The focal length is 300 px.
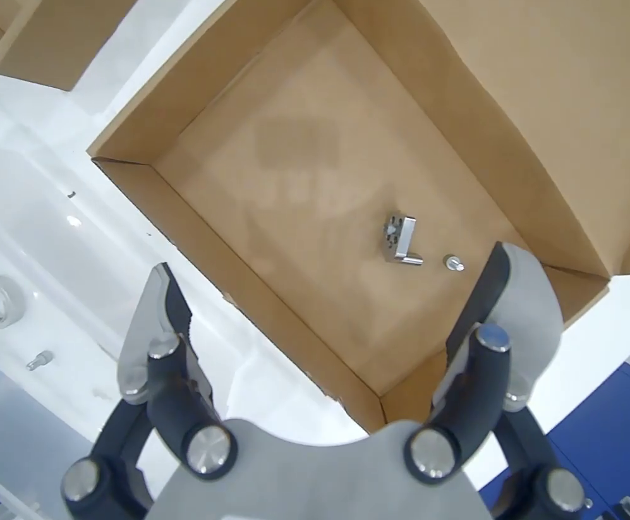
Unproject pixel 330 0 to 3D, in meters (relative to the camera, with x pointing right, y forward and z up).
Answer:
(0.014, 0.223, 0.204)

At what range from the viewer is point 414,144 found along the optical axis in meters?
0.250

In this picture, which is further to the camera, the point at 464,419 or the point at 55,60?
the point at 55,60

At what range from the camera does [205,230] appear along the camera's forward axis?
0.251 meters

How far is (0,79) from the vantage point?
23.3cm

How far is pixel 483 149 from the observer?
0.225 metres

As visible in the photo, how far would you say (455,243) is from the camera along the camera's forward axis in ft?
0.887

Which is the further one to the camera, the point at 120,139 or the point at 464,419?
the point at 120,139

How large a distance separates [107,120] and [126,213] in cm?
8.0

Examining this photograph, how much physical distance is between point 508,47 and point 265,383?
0.336 meters

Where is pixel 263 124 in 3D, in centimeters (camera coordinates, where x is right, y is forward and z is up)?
(-4.0, 24.3, 11.2)

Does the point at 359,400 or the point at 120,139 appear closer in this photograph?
the point at 120,139

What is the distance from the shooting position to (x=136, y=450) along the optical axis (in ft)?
0.268

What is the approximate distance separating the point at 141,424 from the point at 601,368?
42.3 cm

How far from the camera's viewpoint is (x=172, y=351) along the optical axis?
85 millimetres

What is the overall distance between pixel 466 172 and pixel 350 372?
208 millimetres

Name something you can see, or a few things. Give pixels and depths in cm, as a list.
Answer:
- small bolt [39, 359]: 28.2 cm

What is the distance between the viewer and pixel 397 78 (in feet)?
0.779
